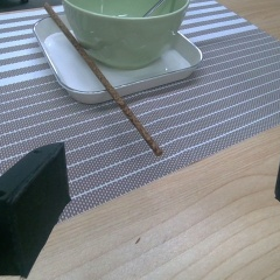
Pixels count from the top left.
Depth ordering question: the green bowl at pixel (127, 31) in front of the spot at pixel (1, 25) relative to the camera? yes
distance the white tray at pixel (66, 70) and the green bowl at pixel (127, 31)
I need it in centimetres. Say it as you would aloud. eight centimetres
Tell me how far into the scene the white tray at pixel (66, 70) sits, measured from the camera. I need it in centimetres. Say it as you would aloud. twenty-six centimetres
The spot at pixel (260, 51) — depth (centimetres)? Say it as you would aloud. thirty-one centimetres
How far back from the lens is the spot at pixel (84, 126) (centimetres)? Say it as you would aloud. twenty-one centimetres
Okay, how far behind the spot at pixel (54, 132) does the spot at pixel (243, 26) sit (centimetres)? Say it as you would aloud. fifteen centimetres
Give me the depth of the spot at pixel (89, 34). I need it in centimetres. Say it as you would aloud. twenty-two centimetres
